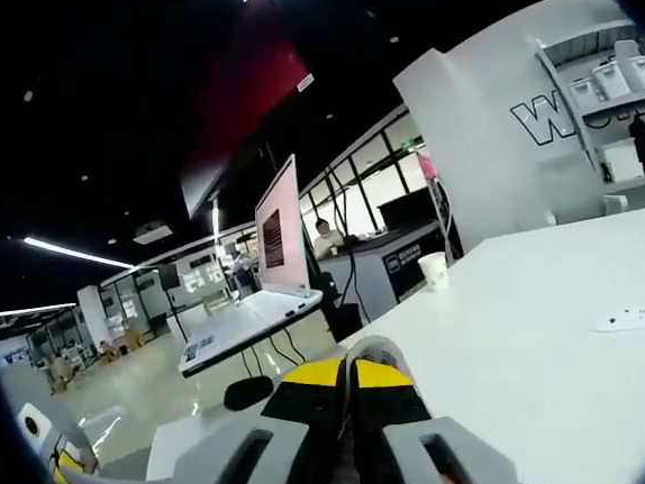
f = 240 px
<question>The spot at 192,199 is how far from the camera?
a: 2.1 ft
b: 3.2 ft</question>
<answer>a</answer>
<question>need distance the spot at 489,197 to the spot at 382,181
a: 7.4 ft
b: 11.6 ft
c: 4.7 ft</question>
<answer>a</answer>
<question>Is the spot at 338,267 more in the foreground than the spot at 489,197?
a: Yes
b: No</question>
<answer>b</answer>
<question>Between the spot at 338,267 and the spot at 294,169, what's the distance?
a: 4.8 ft
b: 7.4 ft
c: 3.1 ft
d: 11.4 ft</question>
<answer>b</answer>
<question>Between the spot at 470,91 and the spot at 294,169, what's closest to the camera?
a: the spot at 294,169
b: the spot at 470,91</question>
<answer>a</answer>
